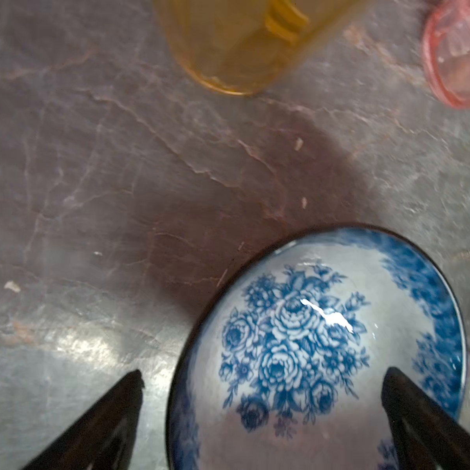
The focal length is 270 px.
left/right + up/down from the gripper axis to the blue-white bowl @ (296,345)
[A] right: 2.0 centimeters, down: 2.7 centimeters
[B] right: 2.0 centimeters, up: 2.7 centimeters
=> A
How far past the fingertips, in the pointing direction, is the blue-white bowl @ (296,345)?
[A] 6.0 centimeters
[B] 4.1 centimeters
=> B
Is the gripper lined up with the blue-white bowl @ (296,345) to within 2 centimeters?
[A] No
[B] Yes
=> A
